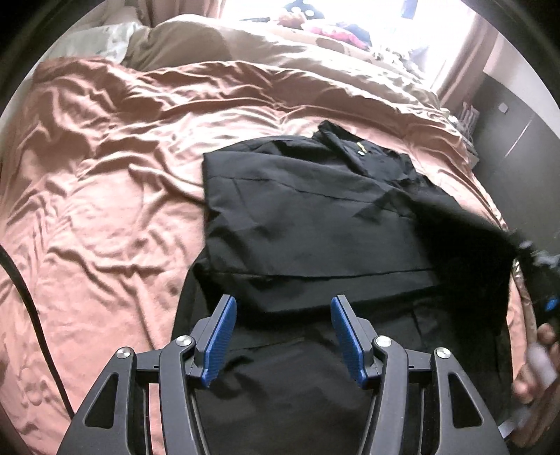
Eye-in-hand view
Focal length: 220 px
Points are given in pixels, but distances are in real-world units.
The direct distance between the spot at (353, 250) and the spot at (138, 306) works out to 245 millimeters.
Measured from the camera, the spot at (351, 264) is 235 millimeters away.
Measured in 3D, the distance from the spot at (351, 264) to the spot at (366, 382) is 182 millimeters.
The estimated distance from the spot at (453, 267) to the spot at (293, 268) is 279 millimeters.
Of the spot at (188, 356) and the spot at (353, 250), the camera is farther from the spot at (353, 250).
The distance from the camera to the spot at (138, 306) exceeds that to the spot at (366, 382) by 110 millimeters.
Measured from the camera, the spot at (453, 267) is 270 millimeters away.
